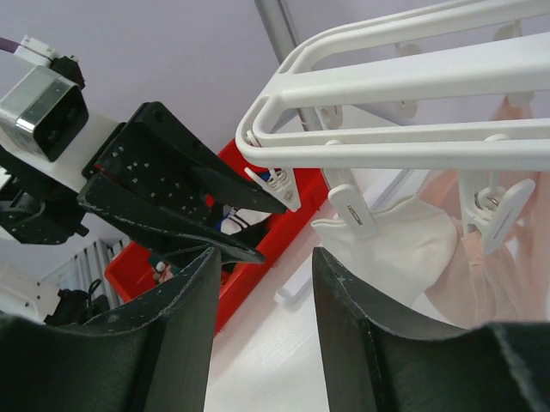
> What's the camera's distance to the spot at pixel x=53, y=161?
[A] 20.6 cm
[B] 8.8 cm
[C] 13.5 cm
A
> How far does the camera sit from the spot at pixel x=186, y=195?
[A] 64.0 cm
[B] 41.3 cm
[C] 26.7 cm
C
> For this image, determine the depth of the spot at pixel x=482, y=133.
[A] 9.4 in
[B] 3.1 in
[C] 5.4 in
C
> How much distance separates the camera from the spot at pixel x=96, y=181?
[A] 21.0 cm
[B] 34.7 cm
A
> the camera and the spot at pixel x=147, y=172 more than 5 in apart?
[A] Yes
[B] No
A
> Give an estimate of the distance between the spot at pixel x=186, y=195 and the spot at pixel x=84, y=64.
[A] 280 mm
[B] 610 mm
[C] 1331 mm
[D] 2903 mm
B
